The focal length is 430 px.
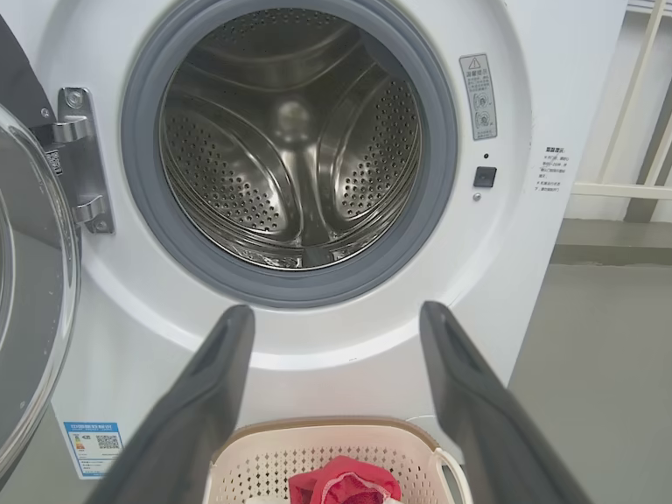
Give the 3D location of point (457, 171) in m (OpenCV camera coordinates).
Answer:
(0.135, -0.087, 0.478)

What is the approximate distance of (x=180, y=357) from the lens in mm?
512

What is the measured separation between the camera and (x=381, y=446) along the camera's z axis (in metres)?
0.578

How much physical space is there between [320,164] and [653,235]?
4.793 feet

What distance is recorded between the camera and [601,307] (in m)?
1.209

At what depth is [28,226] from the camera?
30.4cm

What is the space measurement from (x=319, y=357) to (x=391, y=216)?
0.662ft

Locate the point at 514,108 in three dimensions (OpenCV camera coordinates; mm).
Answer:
(186, -148, 448)

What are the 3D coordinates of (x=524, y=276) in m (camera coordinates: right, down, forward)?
(0.230, 0.032, 0.516)

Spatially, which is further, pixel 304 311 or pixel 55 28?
pixel 304 311

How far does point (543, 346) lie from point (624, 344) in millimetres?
224

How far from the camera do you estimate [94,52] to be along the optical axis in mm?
396

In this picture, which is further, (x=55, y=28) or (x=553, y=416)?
(x=553, y=416)

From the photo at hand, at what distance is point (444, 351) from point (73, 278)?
11.64 inches

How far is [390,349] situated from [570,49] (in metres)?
0.377

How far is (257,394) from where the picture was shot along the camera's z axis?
21.45 inches

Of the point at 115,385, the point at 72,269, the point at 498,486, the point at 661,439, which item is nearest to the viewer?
the point at 498,486

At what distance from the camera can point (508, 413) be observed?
0.068 metres

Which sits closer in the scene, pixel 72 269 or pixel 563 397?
pixel 72 269

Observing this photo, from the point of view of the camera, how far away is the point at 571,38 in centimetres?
41.2

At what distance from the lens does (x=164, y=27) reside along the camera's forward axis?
0.392 metres

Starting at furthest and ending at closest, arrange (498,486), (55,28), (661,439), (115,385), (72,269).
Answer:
(661,439) > (115,385) > (55,28) > (72,269) > (498,486)

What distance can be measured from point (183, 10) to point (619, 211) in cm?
189.9
